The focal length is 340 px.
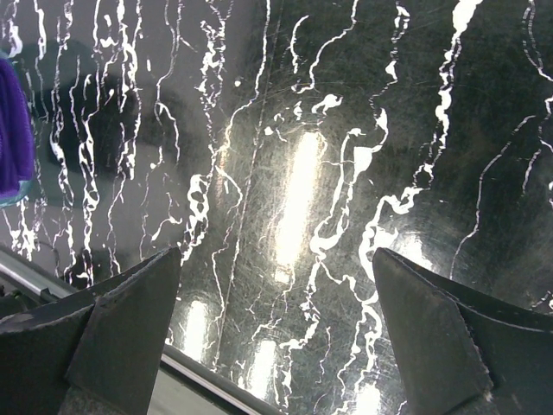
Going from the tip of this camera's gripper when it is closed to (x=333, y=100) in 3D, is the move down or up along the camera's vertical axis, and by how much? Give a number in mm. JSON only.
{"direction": "up", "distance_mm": 101}

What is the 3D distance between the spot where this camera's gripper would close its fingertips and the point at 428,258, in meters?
0.142

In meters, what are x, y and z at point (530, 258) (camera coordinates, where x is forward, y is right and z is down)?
(0.213, 0.159, 0.030)

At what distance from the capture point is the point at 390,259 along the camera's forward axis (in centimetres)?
12.9

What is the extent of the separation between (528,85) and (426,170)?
7.4 centimetres

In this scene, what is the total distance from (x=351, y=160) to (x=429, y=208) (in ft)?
0.213

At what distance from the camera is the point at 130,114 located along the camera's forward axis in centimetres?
34.2

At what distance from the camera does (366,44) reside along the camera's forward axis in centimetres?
23.2

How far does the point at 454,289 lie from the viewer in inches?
3.77

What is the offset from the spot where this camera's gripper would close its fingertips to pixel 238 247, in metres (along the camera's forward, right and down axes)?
(0.164, -0.036, 0.014)

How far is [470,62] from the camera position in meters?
0.208

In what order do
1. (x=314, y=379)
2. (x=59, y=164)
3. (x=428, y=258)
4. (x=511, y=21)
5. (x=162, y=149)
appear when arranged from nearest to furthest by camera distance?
(x=511, y=21) < (x=428, y=258) < (x=314, y=379) < (x=162, y=149) < (x=59, y=164)

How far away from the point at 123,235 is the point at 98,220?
4.2cm

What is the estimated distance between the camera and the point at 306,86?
25.6 centimetres

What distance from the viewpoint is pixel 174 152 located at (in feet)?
1.069

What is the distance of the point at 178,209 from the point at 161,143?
0.067 m

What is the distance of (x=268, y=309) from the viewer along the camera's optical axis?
31.2 cm

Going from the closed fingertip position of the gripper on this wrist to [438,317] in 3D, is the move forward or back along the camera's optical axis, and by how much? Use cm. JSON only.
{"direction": "back", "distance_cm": 5.9}

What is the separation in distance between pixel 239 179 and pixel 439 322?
0.756 feet

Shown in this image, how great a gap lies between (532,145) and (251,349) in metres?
0.282

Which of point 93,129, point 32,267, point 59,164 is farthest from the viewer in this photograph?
point 32,267

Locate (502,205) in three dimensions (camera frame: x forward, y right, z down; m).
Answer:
(0.214, 0.142, -0.004)

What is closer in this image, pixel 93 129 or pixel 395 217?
pixel 395 217

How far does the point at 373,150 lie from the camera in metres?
0.244

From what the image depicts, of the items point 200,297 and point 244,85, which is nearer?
point 244,85

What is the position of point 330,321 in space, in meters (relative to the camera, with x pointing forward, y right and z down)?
(0.285, 0.043, 0.093)

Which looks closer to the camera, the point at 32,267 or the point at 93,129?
the point at 93,129
